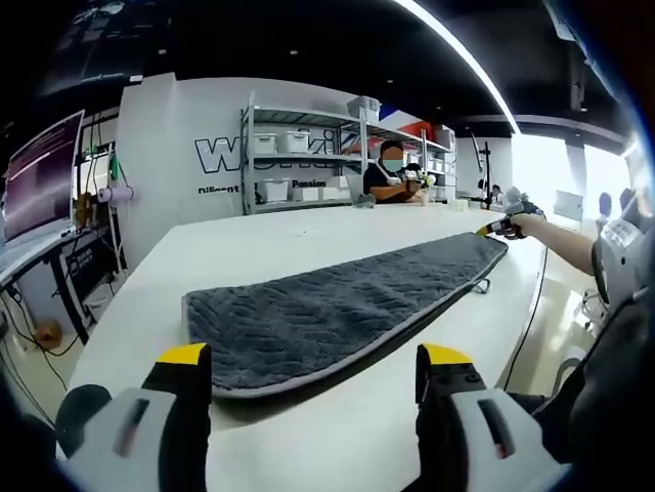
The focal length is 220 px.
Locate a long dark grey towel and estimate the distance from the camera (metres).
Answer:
[337, 313], 0.219 metres

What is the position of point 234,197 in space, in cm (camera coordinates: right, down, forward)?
(-111.6, -64.5, 251.9)

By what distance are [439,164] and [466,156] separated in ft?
7.401

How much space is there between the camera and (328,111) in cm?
286.8

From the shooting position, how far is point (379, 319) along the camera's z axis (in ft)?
0.662

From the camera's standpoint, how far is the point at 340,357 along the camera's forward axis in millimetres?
160

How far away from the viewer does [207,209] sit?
190.9 cm

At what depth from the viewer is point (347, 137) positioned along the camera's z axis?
3.109m

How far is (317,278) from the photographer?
30.2cm

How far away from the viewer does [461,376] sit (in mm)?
63

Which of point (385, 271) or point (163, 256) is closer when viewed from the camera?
point (385, 271)

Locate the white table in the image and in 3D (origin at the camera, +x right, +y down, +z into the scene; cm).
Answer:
[276, 241], at (-12.6, -1.9, 58.0)

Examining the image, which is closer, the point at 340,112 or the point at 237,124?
the point at 237,124

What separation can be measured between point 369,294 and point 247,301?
0.483 feet

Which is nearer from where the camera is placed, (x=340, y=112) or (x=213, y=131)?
(x=213, y=131)

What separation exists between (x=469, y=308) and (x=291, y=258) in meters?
0.342

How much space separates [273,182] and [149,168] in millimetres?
1573

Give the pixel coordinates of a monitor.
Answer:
(45,179)

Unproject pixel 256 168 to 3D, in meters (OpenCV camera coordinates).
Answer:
(-0.863, -1.028, 2.563)

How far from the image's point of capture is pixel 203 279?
34.8 centimetres
